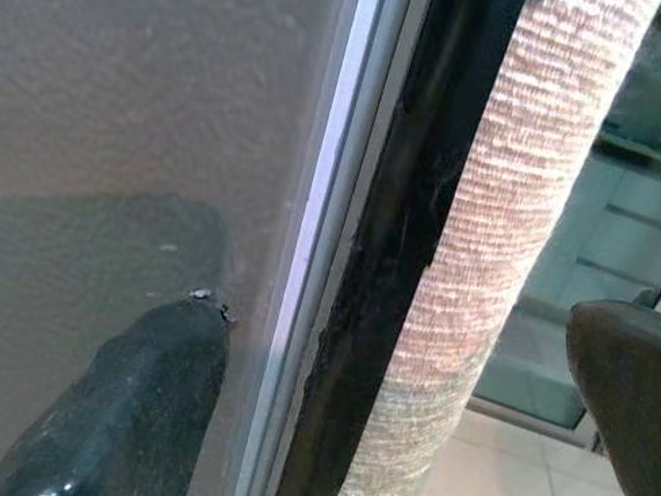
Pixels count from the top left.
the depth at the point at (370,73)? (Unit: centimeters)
8.1 cm
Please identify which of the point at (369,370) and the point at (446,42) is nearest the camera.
the point at (446,42)
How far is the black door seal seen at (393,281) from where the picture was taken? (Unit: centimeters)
9.3 cm
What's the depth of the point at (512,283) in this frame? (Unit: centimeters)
10.2 cm
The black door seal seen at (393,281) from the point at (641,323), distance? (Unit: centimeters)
3.9 cm
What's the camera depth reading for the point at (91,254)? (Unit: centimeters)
11.0 cm
